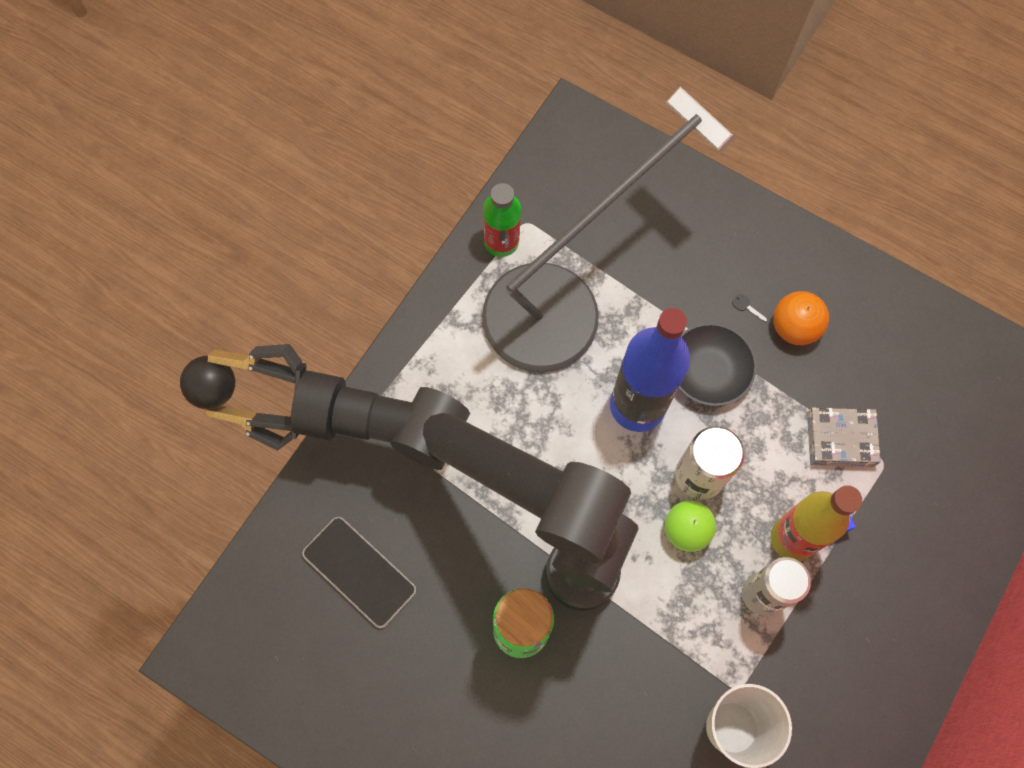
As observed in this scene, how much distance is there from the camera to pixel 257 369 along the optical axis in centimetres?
132.6

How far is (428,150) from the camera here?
2.533m

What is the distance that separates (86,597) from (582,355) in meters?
1.272

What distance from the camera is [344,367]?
2361 mm

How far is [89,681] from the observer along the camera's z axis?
2145 mm

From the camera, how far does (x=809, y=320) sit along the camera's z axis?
144.6 cm

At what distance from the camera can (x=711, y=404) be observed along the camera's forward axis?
4.735 feet

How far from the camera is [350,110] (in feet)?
8.409

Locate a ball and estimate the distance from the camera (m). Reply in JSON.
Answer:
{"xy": [207, 383], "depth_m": 1.327}

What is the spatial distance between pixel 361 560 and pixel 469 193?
1.291 m

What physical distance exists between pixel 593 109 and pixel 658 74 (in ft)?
3.509

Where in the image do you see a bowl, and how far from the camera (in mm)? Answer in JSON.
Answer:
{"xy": [717, 364], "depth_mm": 1486}

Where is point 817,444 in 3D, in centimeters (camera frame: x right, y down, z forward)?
(39.7, 7.9, 143.1)

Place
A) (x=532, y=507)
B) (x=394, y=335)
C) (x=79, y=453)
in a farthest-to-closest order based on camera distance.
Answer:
(x=79, y=453)
(x=394, y=335)
(x=532, y=507)

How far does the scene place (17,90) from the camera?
2.565m

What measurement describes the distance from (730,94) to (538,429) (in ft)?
4.728

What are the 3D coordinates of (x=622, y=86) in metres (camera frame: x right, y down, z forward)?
(0.261, -0.702, 2.596)

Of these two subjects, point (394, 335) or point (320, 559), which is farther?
point (394, 335)
